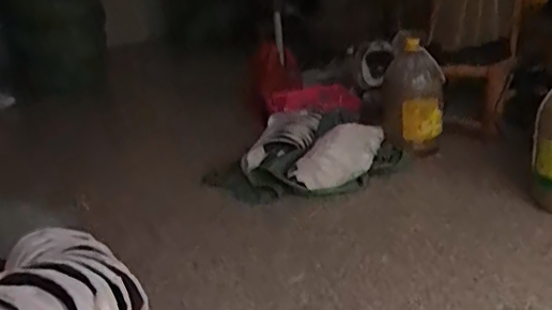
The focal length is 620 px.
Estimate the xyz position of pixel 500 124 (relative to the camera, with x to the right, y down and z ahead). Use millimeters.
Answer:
(753, -102, 2055)

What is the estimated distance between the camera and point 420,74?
1.860 metres

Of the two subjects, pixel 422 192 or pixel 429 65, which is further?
pixel 429 65

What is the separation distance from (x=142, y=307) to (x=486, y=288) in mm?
873

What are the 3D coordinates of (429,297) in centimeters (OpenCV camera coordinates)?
(31.5, 29.3, 126.9)

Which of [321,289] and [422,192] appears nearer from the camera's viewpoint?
[321,289]

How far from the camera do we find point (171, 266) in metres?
1.277

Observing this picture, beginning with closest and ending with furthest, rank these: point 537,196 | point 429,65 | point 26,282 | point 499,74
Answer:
point 26,282
point 537,196
point 429,65
point 499,74

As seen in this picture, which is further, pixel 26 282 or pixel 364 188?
pixel 364 188

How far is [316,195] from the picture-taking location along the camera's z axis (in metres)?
1.664

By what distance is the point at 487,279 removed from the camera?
1.312 meters

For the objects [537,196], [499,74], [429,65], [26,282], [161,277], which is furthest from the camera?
[499,74]

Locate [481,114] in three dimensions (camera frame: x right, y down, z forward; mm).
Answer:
(701, -136, 2082)

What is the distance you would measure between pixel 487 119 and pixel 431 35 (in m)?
0.461

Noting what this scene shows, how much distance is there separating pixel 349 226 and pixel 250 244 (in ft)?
0.933

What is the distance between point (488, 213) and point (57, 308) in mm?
1286

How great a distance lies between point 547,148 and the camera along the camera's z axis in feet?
5.091

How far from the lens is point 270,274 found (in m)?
1.337

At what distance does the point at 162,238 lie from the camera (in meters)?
1.295

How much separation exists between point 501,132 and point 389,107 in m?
0.420

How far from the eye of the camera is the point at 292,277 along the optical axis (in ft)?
4.357

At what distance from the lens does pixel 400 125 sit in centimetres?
193.0

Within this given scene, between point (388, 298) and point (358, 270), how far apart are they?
0.361 feet
